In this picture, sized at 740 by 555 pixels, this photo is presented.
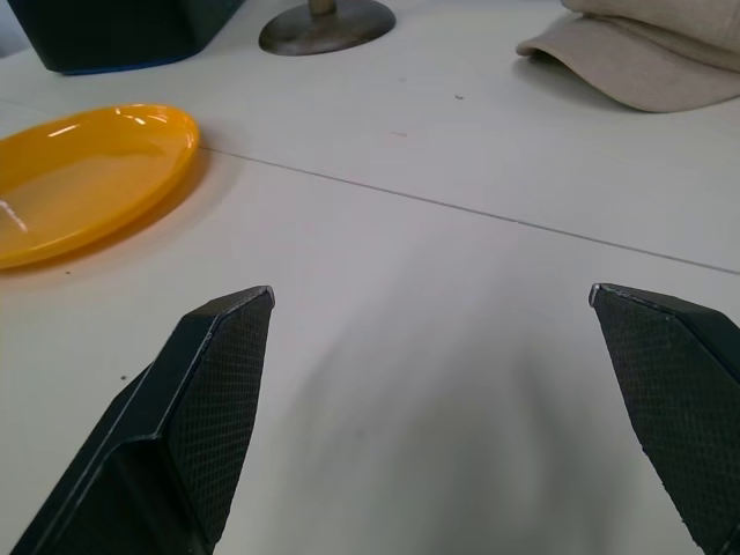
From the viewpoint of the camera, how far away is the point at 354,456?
0.16 metres

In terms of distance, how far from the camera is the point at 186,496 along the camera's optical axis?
0.06m

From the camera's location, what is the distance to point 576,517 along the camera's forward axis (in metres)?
0.13

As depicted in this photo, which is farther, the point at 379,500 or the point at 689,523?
the point at 379,500

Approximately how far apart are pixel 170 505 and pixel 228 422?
1.5 cm

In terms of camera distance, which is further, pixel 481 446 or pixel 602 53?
pixel 602 53

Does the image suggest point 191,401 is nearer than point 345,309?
Yes

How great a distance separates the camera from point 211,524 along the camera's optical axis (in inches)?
2.69

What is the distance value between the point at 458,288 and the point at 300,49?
1.217 feet

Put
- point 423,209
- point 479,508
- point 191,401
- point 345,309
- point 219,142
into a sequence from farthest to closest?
point 219,142 > point 423,209 > point 345,309 > point 479,508 > point 191,401

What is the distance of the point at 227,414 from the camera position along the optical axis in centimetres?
7.4

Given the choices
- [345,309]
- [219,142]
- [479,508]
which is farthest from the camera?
[219,142]

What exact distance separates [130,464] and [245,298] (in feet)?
0.12

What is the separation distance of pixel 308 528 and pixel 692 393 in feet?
0.36

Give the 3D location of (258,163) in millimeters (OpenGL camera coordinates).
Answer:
(-77, 82, -332)

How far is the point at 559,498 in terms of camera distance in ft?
0.45

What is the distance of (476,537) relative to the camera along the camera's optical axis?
0.435 ft

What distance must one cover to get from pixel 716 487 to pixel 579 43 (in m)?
0.35

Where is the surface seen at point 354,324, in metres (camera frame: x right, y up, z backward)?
(-0.004, -0.021, -0.205)

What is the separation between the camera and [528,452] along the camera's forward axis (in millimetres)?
149

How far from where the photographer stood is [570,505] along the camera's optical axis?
0.437 feet

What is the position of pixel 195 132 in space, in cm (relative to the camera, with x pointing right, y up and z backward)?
(-12.4, 10.6, -33.6)
